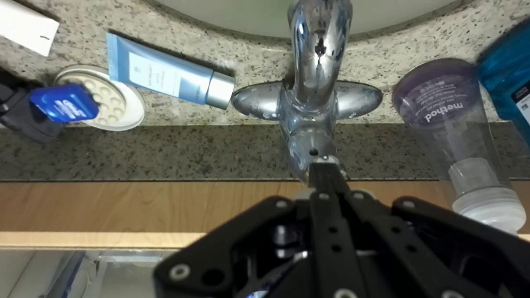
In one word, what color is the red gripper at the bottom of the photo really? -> Black
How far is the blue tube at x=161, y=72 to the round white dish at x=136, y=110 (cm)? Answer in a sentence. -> It's about 8.0 centimeters.
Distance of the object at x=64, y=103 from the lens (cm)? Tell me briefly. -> Depth: 29.7 centimeters.
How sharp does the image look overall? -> Slightly soft, but clear enough
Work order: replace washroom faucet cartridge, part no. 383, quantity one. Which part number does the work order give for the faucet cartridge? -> Part no. 383
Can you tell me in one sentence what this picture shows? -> A black gripper reaches over a speckled bathroom counter with a metal faucet, a tube, a soap dish and some plastic bottles around it.
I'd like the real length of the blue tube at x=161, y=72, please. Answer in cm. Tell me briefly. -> Looks like 11.9 centimeters.
